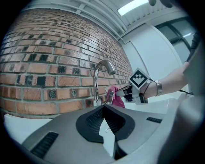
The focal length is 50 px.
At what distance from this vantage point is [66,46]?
0.237m

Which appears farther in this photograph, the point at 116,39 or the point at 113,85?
the point at 116,39

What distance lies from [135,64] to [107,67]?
1535mm

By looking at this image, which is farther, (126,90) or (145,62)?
(145,62)

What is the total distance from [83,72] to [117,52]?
837 millimetres

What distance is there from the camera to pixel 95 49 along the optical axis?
0.421m

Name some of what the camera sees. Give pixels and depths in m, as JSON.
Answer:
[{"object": "faucet", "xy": [96, 82], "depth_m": 0.230}, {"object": "cloth", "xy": [117, 98], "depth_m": 0.253}]

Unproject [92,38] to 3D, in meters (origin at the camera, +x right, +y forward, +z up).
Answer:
(-0.121, 0.444, 0.494)

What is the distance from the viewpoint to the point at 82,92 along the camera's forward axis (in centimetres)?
24.9

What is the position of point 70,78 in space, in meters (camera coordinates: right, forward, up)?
(-0.172, 0.223, 0.014)

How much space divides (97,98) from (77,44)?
0.420m

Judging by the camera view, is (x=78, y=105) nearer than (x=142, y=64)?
Yes

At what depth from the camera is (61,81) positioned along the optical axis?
0.192 metres

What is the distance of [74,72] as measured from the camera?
0.806ft

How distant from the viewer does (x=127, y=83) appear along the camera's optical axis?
729mm

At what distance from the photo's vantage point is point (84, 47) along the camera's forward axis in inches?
13.18

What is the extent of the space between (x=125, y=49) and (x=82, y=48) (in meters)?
1.704

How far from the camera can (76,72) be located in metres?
0.252
